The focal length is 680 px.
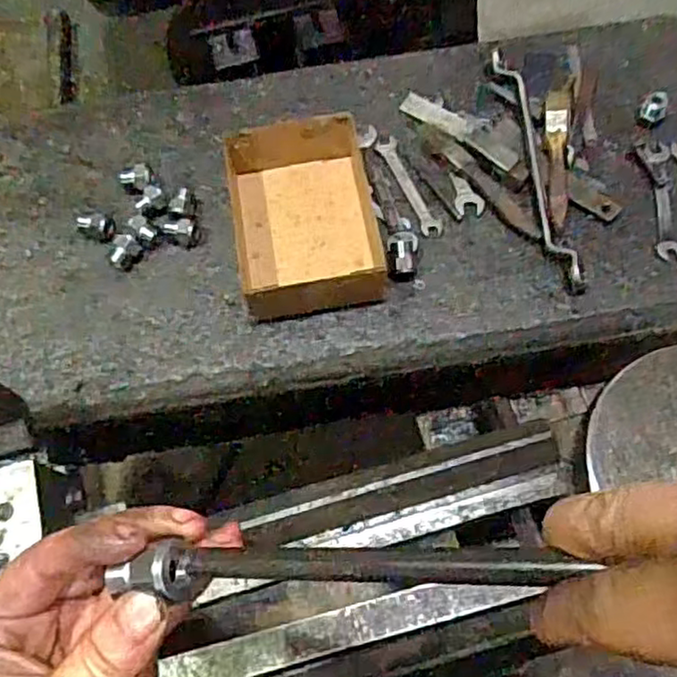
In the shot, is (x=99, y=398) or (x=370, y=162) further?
(x=370, y=162)

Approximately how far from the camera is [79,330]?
1.886 feet

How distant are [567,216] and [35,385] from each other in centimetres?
47.1

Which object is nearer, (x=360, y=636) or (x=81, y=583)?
(x=81, y=583)

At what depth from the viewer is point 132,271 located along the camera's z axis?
58.7cm

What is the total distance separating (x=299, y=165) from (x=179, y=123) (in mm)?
136

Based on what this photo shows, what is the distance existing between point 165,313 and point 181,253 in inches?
2.22

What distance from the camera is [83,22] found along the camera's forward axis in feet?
2.903

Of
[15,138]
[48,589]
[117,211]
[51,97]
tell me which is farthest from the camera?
[51,97]

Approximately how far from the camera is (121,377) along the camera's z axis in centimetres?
55.3

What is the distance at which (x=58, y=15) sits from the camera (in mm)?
892

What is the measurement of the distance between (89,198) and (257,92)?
0.650 feet

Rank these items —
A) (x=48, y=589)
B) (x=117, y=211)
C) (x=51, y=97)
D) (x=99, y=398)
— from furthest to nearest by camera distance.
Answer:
1. (x=51, y=97)
2. (x=117, y=211)
3. (x=99, y=398)
4. (x=48, y=589)

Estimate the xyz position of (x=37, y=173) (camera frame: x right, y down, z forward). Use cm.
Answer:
(-28.5, -15.6, 64.2)

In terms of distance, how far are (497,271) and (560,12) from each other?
1.629 metres

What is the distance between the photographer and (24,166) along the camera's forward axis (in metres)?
0.648

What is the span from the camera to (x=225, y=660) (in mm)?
426

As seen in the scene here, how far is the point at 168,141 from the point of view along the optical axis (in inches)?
25.36

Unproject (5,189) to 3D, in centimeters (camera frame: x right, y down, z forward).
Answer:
(-31.4, -14.0, 63.7)

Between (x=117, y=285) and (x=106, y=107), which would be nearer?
(x=117, y=285)

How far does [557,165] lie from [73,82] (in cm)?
60.7

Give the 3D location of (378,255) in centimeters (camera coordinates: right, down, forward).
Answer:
(3.4, -7.2, 58.6)

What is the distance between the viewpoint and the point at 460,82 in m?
0.649
